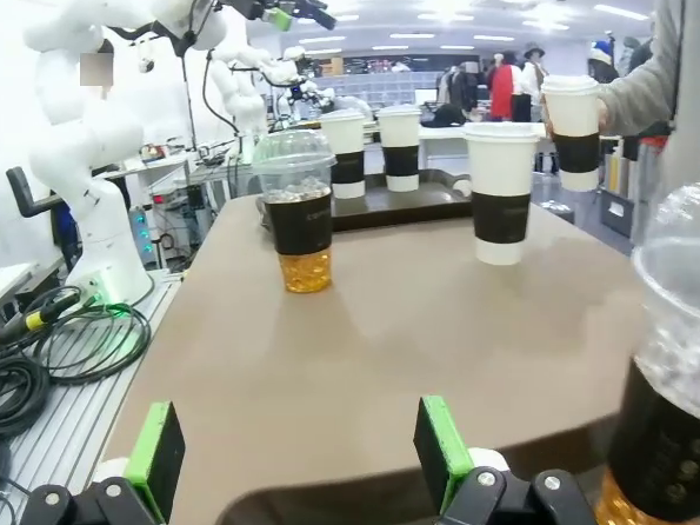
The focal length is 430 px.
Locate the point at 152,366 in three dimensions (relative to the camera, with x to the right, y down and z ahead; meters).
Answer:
(-0.184, 0.096, 0.360)

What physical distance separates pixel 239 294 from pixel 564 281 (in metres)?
0.378

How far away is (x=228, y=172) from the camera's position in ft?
7.852

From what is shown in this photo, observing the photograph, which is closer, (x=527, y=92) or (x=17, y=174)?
(x=17, y=174)

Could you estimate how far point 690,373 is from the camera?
4.21 inches

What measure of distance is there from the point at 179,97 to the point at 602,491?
275.5cm

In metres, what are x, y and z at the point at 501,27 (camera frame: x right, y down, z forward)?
(2.297, -3.559, 5.496)

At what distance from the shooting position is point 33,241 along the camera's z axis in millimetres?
2819

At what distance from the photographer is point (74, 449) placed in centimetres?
42.9

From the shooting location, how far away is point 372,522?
199mm

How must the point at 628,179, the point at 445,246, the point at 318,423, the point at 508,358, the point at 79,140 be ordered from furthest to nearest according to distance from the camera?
the point at 628,179 > the point at 79,140 > the point at 445,246 > the point at 508,358 > the point at 318,423

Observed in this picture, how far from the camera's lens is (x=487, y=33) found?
5592 mm

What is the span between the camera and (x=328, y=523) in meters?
0.197

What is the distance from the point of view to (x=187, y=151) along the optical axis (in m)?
2.519

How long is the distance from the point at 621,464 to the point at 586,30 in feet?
23.499

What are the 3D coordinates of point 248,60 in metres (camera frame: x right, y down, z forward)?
(-0.592, -1.196, 2.283)

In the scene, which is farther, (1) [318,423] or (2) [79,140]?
(2) [79,140]

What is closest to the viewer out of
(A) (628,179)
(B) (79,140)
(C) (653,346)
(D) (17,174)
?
(C) (653,346)

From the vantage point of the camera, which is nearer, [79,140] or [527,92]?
[79,140]

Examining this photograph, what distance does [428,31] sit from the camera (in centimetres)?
562.1

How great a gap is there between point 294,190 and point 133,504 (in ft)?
1.217

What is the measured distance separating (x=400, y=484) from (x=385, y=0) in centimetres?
642.8

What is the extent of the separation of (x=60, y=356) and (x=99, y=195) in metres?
0.309
